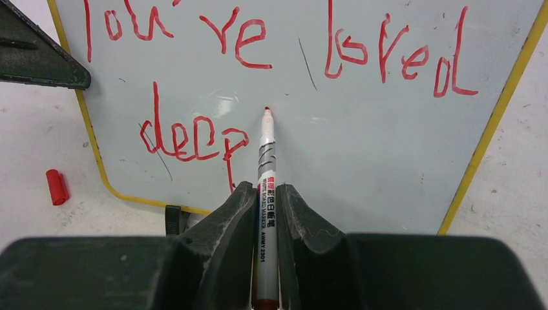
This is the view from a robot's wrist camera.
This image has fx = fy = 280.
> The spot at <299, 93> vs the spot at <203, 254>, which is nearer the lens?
spot at <203, 254>
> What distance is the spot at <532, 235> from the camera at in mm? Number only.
247
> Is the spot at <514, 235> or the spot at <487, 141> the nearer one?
spot at <487, 141>
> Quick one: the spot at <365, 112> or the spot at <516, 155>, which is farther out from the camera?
spot at <516, 155>
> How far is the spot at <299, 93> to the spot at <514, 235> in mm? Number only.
236
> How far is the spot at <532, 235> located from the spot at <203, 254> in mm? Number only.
324
